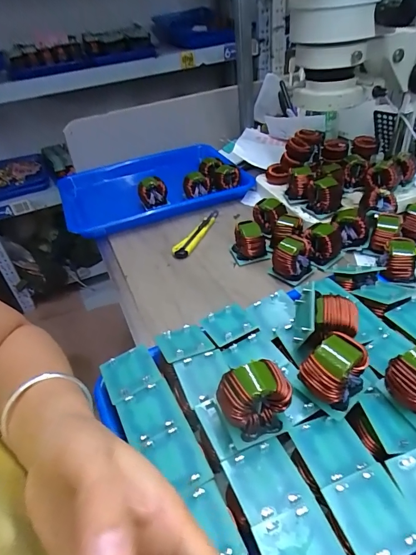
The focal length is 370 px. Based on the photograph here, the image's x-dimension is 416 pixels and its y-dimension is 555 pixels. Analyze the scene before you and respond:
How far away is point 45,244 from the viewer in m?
1.69

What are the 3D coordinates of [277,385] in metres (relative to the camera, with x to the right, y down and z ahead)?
(0.048, 0.074, 0.251)

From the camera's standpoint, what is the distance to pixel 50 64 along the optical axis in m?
1.25

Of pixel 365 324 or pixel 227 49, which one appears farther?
pixel 227 49

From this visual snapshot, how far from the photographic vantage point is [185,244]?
0.56 metres

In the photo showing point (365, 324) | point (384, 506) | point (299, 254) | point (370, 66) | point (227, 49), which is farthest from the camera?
point (227, 49)

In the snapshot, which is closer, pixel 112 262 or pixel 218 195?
pixel 112 262

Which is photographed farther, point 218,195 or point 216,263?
point 218,195

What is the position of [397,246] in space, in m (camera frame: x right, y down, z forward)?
(0.230, -0.037, 0.446)

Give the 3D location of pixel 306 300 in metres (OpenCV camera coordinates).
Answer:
(0.089, 0.021, 0.331)

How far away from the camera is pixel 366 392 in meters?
0.29

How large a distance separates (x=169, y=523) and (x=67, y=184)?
726mm

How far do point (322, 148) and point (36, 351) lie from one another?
571mm

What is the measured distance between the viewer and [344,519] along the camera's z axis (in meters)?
0.22

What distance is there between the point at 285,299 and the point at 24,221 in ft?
5.71

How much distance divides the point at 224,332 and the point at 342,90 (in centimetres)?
36.8

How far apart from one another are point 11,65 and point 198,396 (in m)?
1.42

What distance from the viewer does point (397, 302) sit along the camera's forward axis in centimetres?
35.5

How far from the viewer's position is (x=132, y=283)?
0.51m

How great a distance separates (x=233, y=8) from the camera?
1661 mm

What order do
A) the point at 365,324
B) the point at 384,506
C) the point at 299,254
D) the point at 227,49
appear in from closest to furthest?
1. the point at 384,506
2. the point at 365,324
3. the point at 299,254
4. the point at 227,49

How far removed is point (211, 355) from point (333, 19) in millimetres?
423

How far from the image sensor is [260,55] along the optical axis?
1539 mm
